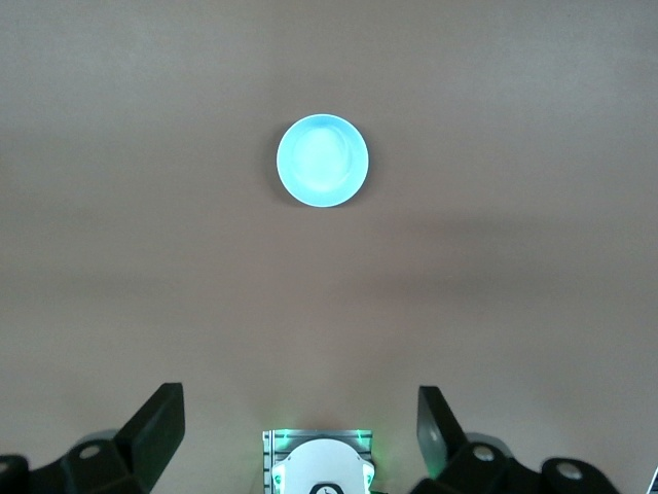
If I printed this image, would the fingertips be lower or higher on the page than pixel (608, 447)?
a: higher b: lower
a
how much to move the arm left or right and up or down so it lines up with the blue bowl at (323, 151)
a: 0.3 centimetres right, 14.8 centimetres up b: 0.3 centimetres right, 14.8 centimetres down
a
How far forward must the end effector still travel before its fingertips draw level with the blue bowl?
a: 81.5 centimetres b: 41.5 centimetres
b
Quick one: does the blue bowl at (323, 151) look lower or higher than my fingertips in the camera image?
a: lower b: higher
b
